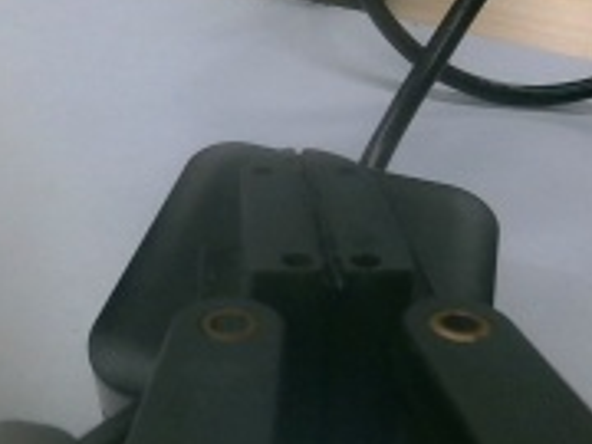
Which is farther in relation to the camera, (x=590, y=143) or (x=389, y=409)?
(x=590, y=143)

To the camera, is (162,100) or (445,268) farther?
(162,100)

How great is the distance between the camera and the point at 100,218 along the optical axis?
0.672ft

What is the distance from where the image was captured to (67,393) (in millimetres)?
165

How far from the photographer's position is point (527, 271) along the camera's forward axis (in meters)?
0.202

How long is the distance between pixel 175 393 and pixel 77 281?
0.442ft

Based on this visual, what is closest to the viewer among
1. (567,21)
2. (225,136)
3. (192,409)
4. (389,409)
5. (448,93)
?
(192,409)

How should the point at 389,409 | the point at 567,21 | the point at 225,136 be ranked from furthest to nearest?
the point at 567,21 → the point at 225,136 → the point at 389,409

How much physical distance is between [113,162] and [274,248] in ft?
0.474

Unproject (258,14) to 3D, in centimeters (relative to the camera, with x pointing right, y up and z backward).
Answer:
(-1.6, 8.6, -29.1)

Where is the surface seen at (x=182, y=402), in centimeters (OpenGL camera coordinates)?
(-1.0, -1.5, -6.1)

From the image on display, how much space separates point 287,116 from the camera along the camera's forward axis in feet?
0.798

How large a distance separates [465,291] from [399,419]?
23mm

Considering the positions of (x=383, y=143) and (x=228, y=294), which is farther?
(x=383, y=143)

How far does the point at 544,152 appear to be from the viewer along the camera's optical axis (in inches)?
9.34

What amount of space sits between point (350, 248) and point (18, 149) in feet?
0.549

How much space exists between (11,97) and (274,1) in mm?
118

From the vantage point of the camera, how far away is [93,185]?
21.4 cm

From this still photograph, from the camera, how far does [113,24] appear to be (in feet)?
0.920

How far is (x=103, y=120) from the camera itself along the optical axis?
237mm

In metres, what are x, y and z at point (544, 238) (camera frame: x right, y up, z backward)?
(0.070, -0.004, -0.211)

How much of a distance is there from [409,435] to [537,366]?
0.055 ft

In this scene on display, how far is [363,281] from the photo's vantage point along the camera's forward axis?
0.084 meters
